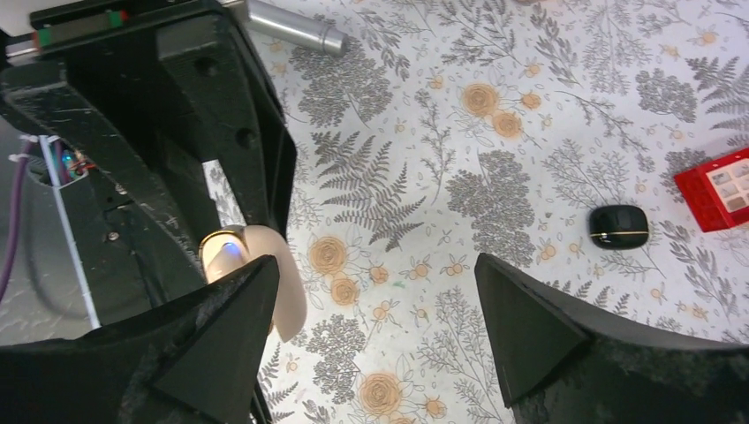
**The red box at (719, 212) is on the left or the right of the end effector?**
right

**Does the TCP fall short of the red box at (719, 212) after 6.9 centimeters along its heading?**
yep

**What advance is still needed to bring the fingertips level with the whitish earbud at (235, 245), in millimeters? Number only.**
15

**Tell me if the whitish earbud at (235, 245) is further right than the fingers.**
nope

